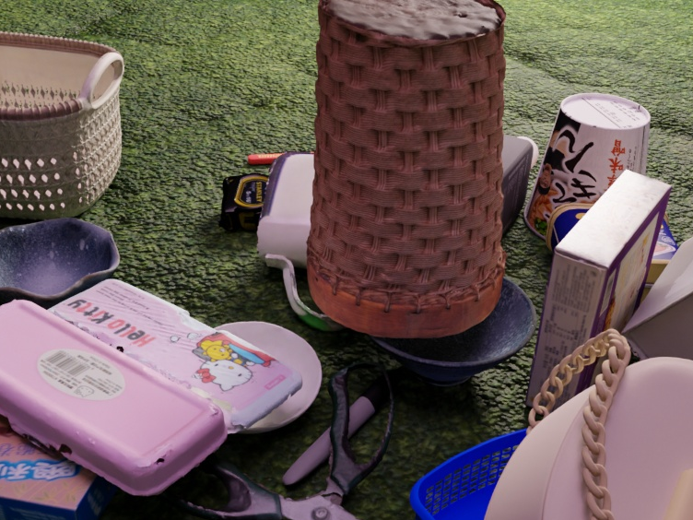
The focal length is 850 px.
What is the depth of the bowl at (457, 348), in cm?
65.7
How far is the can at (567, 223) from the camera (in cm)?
77.5
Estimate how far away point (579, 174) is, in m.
0.78
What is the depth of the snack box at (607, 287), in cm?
64.4
